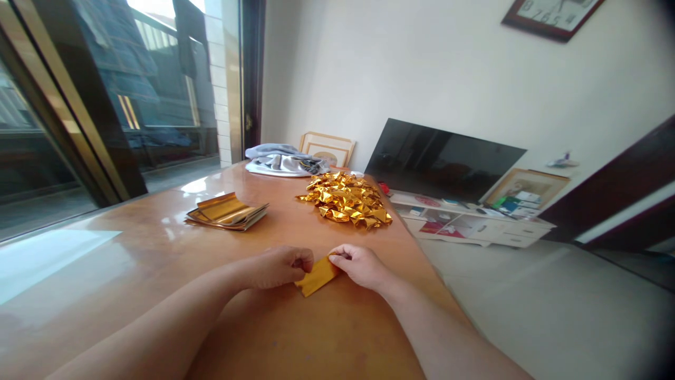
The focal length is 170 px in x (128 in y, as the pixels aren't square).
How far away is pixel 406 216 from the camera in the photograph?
158.1 centimetres

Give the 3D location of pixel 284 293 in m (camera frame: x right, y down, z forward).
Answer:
(-0.092, 0.222, 0.285)

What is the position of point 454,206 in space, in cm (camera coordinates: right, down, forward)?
(114.7, 14.8, 167.8)

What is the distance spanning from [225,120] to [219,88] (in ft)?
0.793

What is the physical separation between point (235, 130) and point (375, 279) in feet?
4.905

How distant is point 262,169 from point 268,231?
538 millimetres

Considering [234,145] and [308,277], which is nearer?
[308,277]

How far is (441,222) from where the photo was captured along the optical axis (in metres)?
1.961

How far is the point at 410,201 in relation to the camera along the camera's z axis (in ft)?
4.968

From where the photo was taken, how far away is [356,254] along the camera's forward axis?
32.2 cm

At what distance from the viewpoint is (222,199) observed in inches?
18.26

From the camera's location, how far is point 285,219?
0.508 m

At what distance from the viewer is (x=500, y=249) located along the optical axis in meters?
2.021

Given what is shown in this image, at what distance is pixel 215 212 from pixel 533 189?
3025 millimetres

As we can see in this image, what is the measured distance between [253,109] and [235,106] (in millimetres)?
105

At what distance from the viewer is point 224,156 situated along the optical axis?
4.644 feet

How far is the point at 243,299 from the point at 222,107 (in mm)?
1536

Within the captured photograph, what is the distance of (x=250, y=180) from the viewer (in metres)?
1.341

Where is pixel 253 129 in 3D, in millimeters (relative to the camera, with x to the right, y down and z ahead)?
(-640, -648, 1263)
